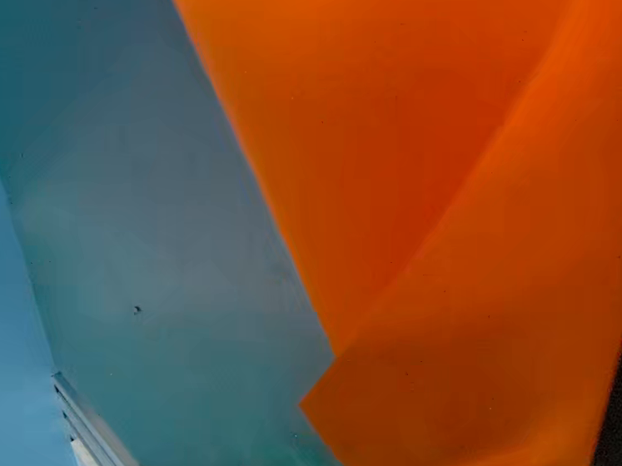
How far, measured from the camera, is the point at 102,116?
294 mm

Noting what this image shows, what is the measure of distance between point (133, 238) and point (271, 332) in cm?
12.8

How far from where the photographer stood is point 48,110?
382 millimetres

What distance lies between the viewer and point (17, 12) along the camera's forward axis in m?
0.38

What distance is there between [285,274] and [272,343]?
32 mm

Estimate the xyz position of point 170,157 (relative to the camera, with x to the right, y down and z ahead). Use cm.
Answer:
(-4.8, -2.6, 23.5)

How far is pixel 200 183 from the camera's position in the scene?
219 mm

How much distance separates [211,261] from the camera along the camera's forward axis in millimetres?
230

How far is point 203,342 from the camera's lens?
0.26 meters

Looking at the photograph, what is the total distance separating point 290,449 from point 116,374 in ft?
0.79

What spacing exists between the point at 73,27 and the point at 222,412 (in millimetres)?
173

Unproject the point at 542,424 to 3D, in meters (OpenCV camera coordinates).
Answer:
(0.038, 0.030, 0.085)

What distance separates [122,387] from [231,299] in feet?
0.77

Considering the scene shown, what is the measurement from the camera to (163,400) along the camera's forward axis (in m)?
0.34

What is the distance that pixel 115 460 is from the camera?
20.80 inches

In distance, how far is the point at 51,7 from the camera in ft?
1.04

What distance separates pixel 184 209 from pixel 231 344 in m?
0.05

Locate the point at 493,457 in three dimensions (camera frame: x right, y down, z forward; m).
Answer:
(0.032, 0.037, 0.093)
